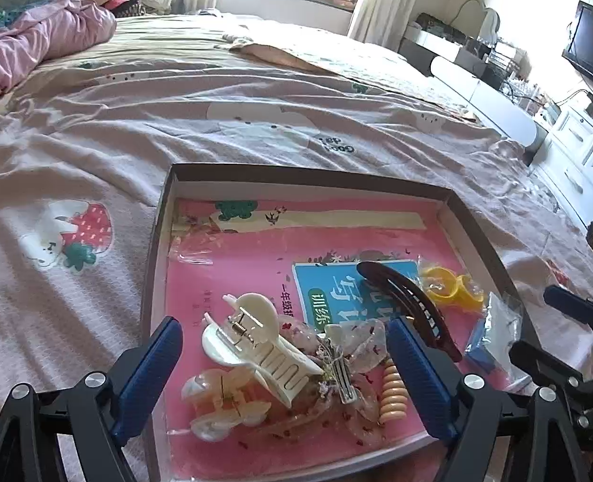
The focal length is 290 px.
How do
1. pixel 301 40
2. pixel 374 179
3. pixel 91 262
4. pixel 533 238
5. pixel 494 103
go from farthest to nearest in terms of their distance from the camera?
pixel 494 103 > pixel 301 40 > pixel 533 238 > pixel 374 179 > pixel 91 262

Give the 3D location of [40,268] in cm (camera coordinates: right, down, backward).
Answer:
(-18.9, 1.9, -15.5)

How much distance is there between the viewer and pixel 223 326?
0.455ft

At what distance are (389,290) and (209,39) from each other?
90.2cm

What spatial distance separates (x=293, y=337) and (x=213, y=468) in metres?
0.090

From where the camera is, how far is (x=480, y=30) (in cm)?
187.5

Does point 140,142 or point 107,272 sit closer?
point 107,272

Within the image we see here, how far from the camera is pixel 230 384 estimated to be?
129mm

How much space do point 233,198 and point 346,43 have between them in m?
1.256

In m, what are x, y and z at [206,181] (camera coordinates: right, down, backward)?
(-0.076, -0.050, -0.235)

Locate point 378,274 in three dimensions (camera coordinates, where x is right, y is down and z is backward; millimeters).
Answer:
(61, 25, -211)

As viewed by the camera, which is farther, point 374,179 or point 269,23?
point 269,23

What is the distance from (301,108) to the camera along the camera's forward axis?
0.393 m

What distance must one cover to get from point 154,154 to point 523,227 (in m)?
0.525

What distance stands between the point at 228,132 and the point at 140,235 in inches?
7.40

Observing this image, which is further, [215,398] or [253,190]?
[253,190]

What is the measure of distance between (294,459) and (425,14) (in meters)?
3.163

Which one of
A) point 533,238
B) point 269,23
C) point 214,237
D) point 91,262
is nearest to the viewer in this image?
point 91,262

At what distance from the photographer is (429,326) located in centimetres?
18.6

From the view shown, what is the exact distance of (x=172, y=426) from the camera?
0.417 feet

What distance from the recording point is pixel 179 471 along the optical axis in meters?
0.111

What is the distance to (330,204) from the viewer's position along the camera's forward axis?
0.278m

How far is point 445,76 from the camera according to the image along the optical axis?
1678 mm
